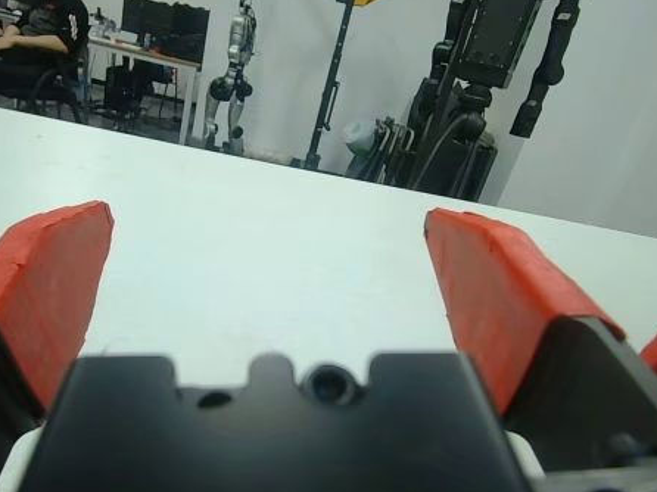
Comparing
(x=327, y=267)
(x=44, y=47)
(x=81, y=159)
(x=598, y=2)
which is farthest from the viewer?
(x=598, y=2)

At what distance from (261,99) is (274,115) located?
149 millimetres

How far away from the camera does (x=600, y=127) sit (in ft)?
9.20

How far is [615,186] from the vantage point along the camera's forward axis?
9.590 feet

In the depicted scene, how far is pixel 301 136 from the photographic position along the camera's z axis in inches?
130.77

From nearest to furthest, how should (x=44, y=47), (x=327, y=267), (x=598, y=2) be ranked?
1. (x=327, y=267)
2. (x=44, y=47)
3. (x=598, y=2)

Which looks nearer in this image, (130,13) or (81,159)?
(81,159)

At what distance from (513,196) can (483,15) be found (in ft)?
4.86

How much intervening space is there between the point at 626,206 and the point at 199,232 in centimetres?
324.3

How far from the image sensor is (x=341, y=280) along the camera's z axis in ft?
1.17

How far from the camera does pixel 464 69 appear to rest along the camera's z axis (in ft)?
5.85

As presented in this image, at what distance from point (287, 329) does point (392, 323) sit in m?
0.08

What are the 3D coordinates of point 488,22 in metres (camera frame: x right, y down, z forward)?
(0.566, -0.799, 1.693)

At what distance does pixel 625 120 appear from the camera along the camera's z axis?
279.6cm

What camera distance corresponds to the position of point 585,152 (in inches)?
112.28

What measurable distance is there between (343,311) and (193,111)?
330.2 centimetres

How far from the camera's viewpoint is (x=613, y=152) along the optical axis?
2857 mm

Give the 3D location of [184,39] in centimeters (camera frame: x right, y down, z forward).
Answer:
(-104.8, -151.6, 317.4)

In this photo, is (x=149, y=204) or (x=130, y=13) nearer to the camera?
(x=149, y=204)

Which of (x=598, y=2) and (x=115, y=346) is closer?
(x=115, y=346)

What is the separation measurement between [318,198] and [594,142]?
2778 mm

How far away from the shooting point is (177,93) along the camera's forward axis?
3544 mm

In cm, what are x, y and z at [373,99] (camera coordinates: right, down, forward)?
(31.7, -105.7, 329.9)
